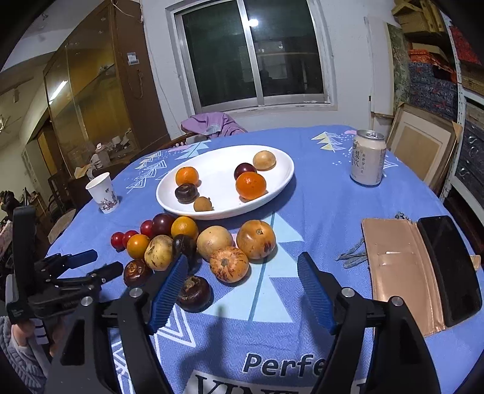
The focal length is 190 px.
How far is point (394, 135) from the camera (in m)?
0.973
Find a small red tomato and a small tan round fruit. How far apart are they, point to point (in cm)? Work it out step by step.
Small red tomato: pixel (116, 238), depth ~ 25.0 cm
Small tan round fruit: pixel (214, 238), depth ~ 21.1 cm
Gap across the image ~ 17.3 cm
Depth gap = 25.0 - 21.1 = 3.9 cm
Straight-line distance = sqrt(gap across the image**2 + depth gap**2) = sqrt(17.3**2 + 3.9**2) = 17.7 cm
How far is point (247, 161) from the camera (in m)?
0.409
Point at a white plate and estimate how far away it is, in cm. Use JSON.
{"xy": [215, 166], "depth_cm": 42.0}
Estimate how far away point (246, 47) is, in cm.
104.9
